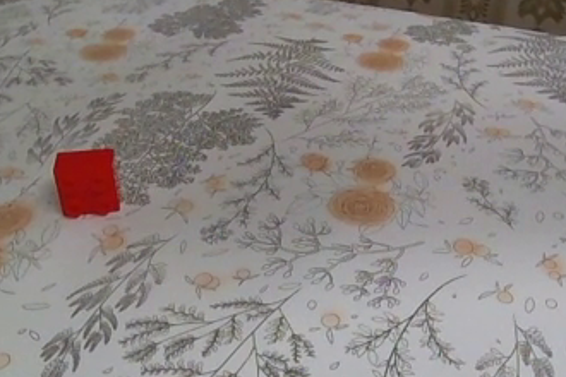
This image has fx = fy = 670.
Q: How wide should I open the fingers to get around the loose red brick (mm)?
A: 33 millimeters
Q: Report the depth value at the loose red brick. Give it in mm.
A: 369 millimeters
